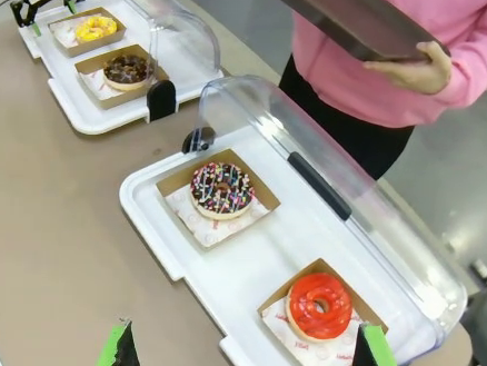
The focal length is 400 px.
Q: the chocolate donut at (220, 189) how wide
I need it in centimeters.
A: It's about 9.3 cm across.
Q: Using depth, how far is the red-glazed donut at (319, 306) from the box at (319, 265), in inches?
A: Somewhere around 2.4 in.
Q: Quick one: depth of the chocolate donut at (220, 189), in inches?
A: 23.1 in from the camera.
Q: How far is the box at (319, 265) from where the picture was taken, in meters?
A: I'd estimate 0.556 m.
